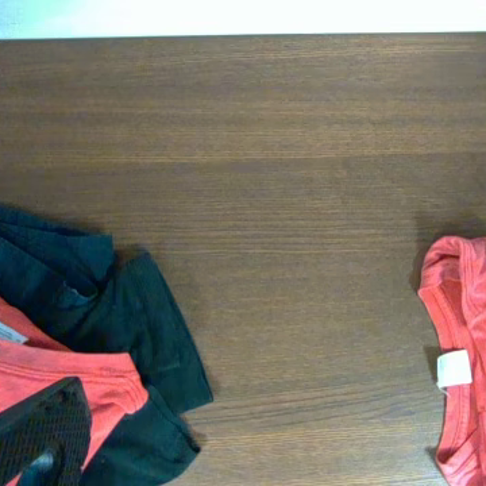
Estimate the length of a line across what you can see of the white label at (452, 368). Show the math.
Actual span ≈ 3.4 cm
Edge pixels: (450, 351), (455, 386)
Apparent span = √((455 - 450)² + (386 - 351)²) = 35 px
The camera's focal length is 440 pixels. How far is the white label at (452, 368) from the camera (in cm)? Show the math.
Depth = focal length · actual span / apparent span = 440 · 3.4 / 35 = 42.7 cm
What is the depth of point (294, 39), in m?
0.497
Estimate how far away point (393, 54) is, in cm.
50.3
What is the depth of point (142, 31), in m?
0.483
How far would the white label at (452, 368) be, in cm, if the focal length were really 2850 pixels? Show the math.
Depth = focal length · actual span / apparent span = 2850 · 3.4 / 35 = 276.9 cm
